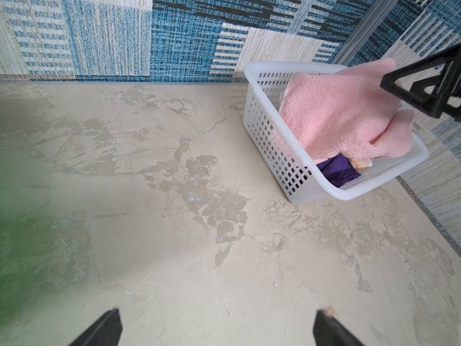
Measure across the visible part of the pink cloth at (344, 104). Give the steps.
Physical span ≈ 13.4 cm
Opposite edges: (339, 71), (354, 158)
Apparent span = √((354 − 339)² + (158 − 71)²) = 88 px
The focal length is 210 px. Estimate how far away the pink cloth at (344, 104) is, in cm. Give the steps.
Depth = focal length × physical span / apparent span = 210 × 13.4 / 88 = 32.0 cm
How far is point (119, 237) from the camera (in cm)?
25.8
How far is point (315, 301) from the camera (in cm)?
29.9
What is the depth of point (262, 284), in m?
0.286
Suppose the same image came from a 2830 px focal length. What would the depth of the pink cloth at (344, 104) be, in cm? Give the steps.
Depth = focal length × physical span / apparent span = 2830 × 13.4 / 88 = 430.9 cm
